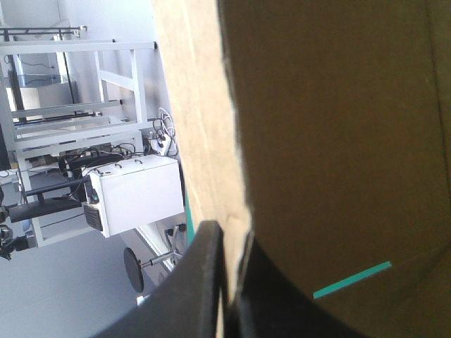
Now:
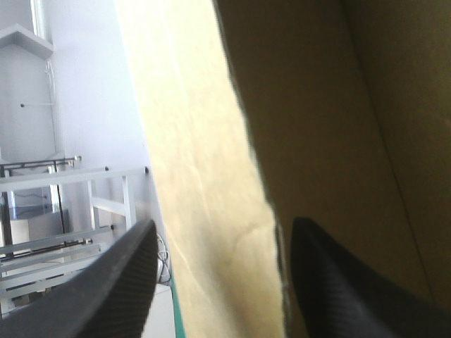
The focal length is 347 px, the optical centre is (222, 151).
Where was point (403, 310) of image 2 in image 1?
on the gripper
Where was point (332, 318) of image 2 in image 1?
on the gripper
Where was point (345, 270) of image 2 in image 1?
on the gripper
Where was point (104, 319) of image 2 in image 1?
on the gripper
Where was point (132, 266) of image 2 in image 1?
on the gripper
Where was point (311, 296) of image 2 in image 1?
on the gripper
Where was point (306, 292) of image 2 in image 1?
on the gripper
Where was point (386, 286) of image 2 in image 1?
on the gripper
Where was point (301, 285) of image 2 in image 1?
on the gripper
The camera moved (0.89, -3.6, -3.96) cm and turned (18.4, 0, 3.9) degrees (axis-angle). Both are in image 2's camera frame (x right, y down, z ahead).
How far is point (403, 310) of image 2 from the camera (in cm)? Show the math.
Match in image 1: it moves with the camera, so can't triangulate
Estimated depth ≈ 6.7 cm
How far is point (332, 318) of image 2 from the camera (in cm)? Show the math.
Match in image 1: it moves with the camera, so can't triangulate
Estimated depth ≈ 8.2 cm
